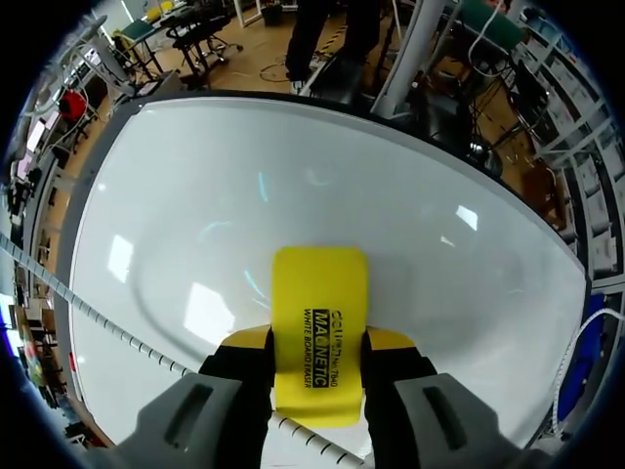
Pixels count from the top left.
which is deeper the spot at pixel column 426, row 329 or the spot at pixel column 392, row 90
spot at pixel column 392, row 90
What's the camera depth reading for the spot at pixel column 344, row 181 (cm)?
13.9
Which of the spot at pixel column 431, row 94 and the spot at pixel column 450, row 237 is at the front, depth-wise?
spot at pixel column 450, row 237
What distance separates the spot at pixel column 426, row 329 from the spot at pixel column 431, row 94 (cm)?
111.4
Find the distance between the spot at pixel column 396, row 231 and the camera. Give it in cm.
13.3
